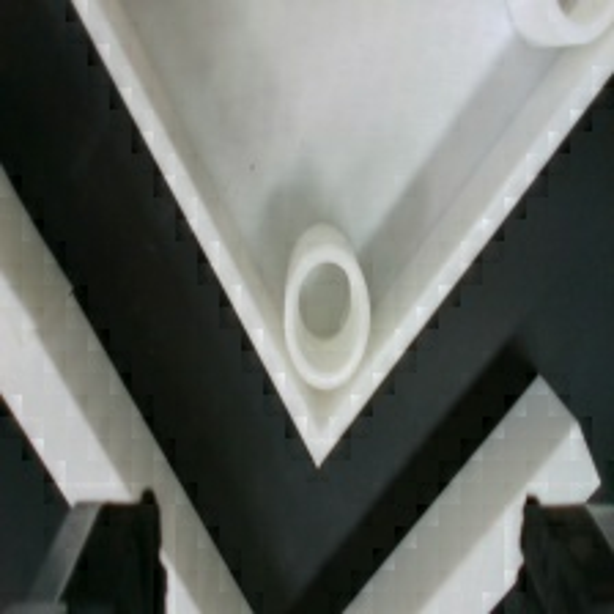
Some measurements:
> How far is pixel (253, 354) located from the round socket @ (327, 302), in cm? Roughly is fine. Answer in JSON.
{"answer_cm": 4}
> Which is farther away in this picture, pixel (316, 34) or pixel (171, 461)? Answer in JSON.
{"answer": "pixel (171, 461)"}
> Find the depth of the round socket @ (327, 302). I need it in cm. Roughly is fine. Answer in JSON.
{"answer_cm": 18}
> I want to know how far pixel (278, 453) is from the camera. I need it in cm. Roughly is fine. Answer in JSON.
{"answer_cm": 20}
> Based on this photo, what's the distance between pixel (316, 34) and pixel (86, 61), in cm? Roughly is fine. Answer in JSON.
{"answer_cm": 9}
